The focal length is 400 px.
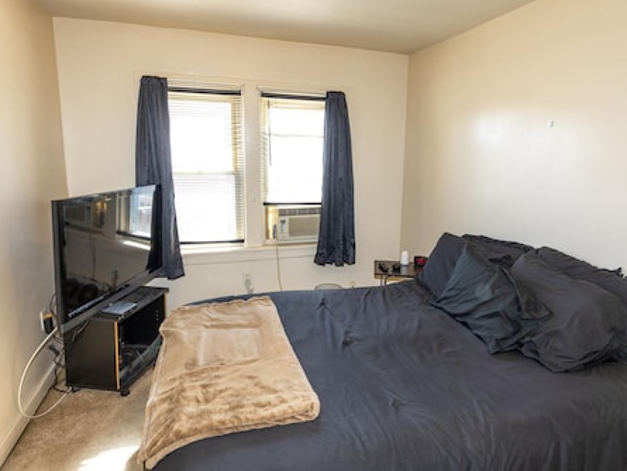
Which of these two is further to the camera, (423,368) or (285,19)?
(285,19)

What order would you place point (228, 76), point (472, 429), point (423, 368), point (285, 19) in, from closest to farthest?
point (472, 429) < point (423, 368) < point (285, 19) < point (228, 76)

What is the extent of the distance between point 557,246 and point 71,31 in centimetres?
367

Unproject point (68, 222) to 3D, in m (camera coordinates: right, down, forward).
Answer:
(-1.29, -0.08, 2.26)

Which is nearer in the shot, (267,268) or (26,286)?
(26,286)

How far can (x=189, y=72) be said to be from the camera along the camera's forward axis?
3297 millimetres

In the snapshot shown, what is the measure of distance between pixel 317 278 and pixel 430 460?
8.79ft

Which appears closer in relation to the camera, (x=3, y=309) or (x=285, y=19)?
(x=3, y=309)

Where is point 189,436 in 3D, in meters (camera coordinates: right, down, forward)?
(-0.39, 0.63, 1.35)

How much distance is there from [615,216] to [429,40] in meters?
2.07

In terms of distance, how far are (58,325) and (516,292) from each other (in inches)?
92.3

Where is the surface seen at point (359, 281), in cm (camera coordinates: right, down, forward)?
(48, 46, 407)

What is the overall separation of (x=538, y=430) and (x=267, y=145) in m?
2.93

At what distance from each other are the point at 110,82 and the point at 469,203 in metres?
2.92

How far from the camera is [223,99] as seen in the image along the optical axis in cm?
347

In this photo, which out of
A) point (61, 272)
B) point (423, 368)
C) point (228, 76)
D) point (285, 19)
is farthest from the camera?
point (228, 76)

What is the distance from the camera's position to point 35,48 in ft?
8.91

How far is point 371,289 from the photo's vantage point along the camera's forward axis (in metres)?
2.66

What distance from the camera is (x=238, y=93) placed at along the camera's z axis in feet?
11.4

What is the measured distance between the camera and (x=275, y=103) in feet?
11.8

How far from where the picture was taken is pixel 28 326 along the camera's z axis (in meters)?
2.56

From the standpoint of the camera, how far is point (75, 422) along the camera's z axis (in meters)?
2.48

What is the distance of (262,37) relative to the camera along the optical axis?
3341 mm
